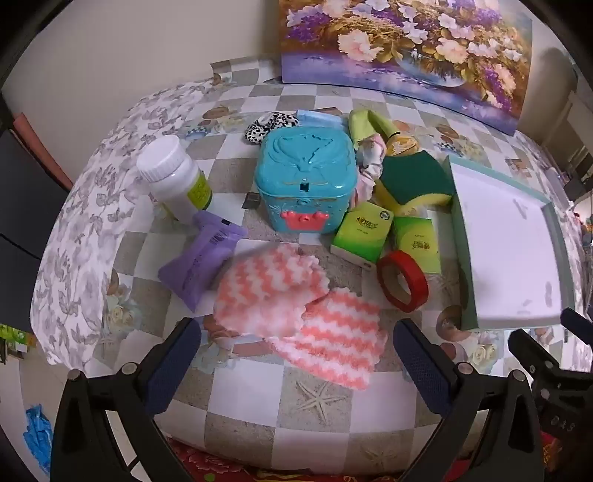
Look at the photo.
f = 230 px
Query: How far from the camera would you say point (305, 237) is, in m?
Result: 0.243 m
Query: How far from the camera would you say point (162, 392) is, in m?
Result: 0.063 m
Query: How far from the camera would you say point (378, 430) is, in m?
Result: 0.159 m
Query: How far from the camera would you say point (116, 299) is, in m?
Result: 0.224 m
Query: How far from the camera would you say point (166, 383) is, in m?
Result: 0.067 m
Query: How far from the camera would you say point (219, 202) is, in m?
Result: 0.267 m
